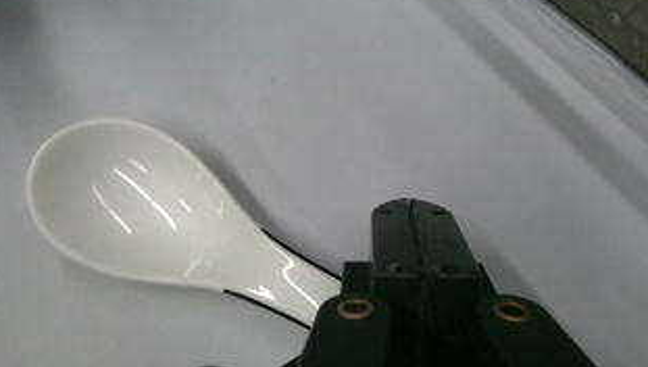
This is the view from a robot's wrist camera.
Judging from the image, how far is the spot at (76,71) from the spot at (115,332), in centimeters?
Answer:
10.6 centimeters.
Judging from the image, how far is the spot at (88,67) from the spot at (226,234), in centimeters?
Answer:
10.0 centimeters.
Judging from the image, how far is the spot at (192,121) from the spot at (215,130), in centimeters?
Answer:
1.0 centimeters.
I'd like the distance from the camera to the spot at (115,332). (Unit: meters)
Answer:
0.132 meters.
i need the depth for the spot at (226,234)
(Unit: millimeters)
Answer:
132 millimeters.
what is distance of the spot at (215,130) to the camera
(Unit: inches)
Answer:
6.1 inches.
